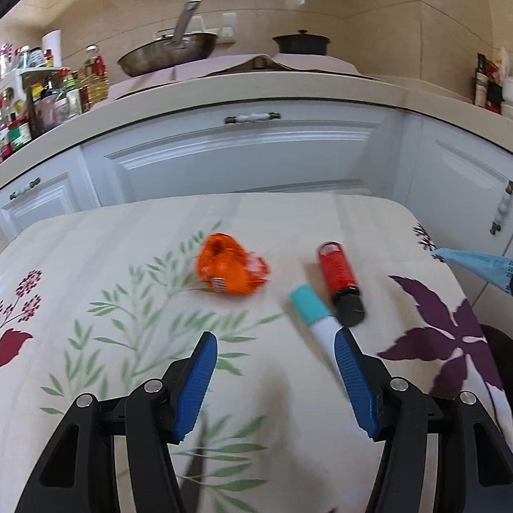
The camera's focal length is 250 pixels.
width of the red bottle near (339, 277)? -> 2.3 centimetres
I need the actual distance from the red bottle near (339, 277) to the teal-capped tube near (315, 316), not the on-screen one. -> 3.5 centimetres
which one closer to camera, the teal-capped tube near (315, 316) or the table near (117, 228)? -> The teal-capped tube
Measure the straight-line distance from the table near (117, 228) to the orange wrapper near (231, 269). -> 21.9 centimetres
